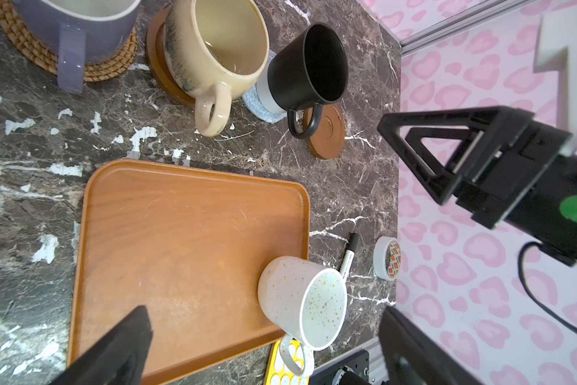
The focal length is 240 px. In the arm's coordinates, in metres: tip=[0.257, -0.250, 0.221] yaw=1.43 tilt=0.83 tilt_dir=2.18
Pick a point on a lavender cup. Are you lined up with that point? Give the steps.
Lavender cup: at (76, 32)
Going straight down, the gripper lands at: (137, 245)
Gap right in the picture ≈ -0.059 m
Gap up in the picture ≈ 0.153 m
Picture right, in the arm's axes = (cos(yaw), sin(yaw)) = (cos(1.43), sin(1.43)) = (0.140, 0.990)
Picture up, in the arm's axes = (-sin(yaw), cos(yaw)) = (-0.990, 0.140)
Move = gap right × picture right + gap up × picture up = -0.059 × (0.140, 0.990) + 0.153 × (-0.990, 0.140) = (-0.160, -0.037) m
Target = tip + move = (0.257, -0.250) + (-0.160, -0.037) = (0.097, -0.287) m
Length of the move = √((-0.160)² + (-0.037)²) = 0.164 m
Lined up (within 0.02 m)? 0.164 ≥ 0.02, so no
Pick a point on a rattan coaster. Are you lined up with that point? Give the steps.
Rattan coaster: at (102, 71)
Going straight down, the gripper lands at: (137, 245)
Gap right in the picture ≈ -0.036 m
Gap up in the picture ≈ 0.165 m
Picture right, in the arm's axes = (cos(yaw), sin(yaw)) = (cos(1.43), sin(1.43)) = (0.140, 0.990)
Picture up, in the arm's axes = (-sin(yaw), cos(yaw)) = (-0.990, 0.140)
Move = gap right × picture right + gap up × picture up = -0.036 × (0.140, 0.990) + 0.165 × (-0.990, 0.140) = (-0.168, -0.013) m
Target = tip + move = (0.257, -0.250) + (-0.168, -0.013) = (0.089, -0.263) m
Length of the move = √((-0.168)² + (-0.013)²) = 0.169 m
Lined up (within 0.02 m)? 0.169 ≥ 0.02, so no
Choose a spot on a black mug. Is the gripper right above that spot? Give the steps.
Black mug: at (303, 79)
Going straight down, the gripper lands at: (137, 245)
Gap right in the picture ≈ 0.145 m
Gap up in the picture ≈ 0.172 m
Picture right, in the arm's axes = (cos(yaw), sin(yaw)) = (cos(1.43), sin(1.43)) = (0.140, 0.990)
Picture up, in the arm's axes = (-sin(yaw), cos(yaw)) = (-0.990, 0.140)
Move = gap right × picture right + gap up × picture up = 0.145 × (0.140, 0.990) + 0.172 × (-0.990, 0.140) = (-0.150, 0.168) m
Target = tip + move = (0.257, -0.250) + (-0.150, 0.168) = (0.107, -0.082) m
Length of the move = √((-0.150)² + 0.168²) = 0.225 m
Lined up (within 0.02 m)? 0.225 ≥ 0.02, so no
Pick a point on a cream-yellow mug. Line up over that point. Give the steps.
Cream-yellow mug: at (215, 28)
Going straight down, the gripper lands at: (137, 245)
Gap right in the picture ≈ 0.064 m
Gap up in the picture ≈ 0.226 m
Picture right, in the arm's axes = (cos(yaw), sin(yaw)) = (cos(1.43), sin(1.43)) = (0.140, 0.990)
Picture up, in the arm's axes = (-sin(yaw), cos(yaw)) = (-0.990, 0.140)
Move = gap right × picture right + gap up × picture up = 0.064 × (0.140, 0.990) + 0.226 × (-0.990, 0.140) = (-0.215, 0.095) m
Target = tip + move = (0.257, -0.250) + (-0.215, 0.095) = (0.042, -0.155) m
Length of the move = √((-0.215)² + 0.095²) = 0.235 m
Lined up before the move (within 0.02 m)? 0.235 ≥ 0.02, so no
